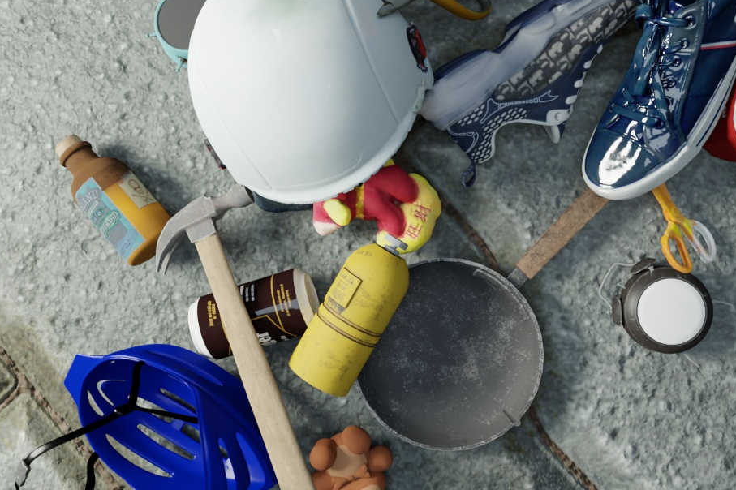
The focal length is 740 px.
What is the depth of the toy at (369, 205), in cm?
79.9
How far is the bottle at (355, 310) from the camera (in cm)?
75.7
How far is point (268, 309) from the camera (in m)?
0.765
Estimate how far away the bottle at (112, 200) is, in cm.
82.1
